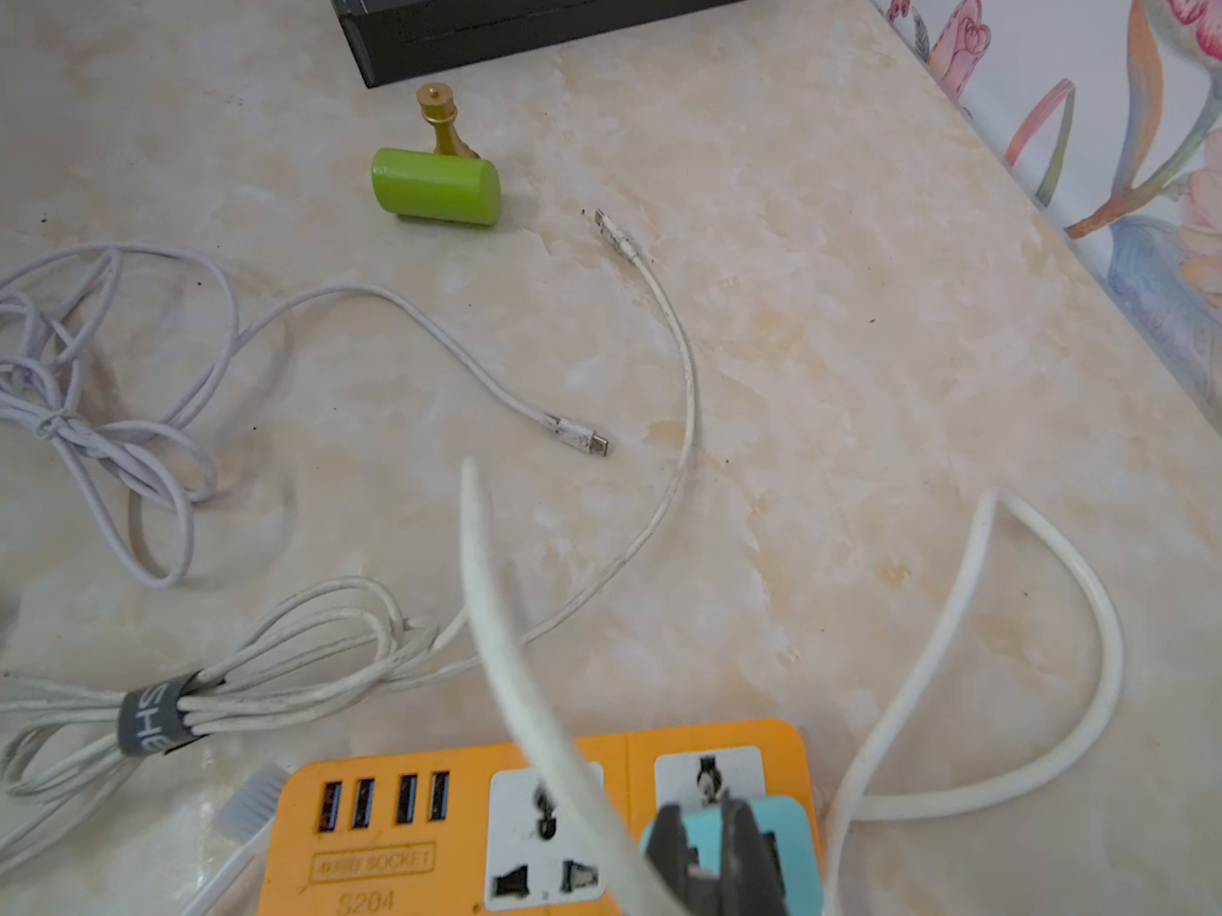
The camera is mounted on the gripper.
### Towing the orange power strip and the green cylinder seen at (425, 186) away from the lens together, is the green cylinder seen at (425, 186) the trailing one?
no

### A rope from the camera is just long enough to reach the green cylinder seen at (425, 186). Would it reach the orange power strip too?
yes

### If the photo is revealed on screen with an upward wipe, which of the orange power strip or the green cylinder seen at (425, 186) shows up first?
the orange power strip

